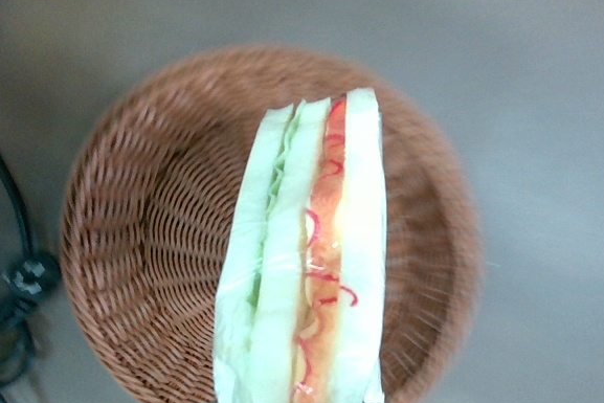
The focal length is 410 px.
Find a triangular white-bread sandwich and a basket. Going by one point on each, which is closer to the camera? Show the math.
Triangular white-bread sandwich: at (298, 311), depth ≈ 11.2 cm
Basket: at (154, 184), depth ≈ 30.7 cm
Depths: 11.2 < 30.7
Closer: triangular white-bread sandwich
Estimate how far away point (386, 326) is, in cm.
32.9
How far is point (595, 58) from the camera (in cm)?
29.2
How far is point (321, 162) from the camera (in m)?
0.139
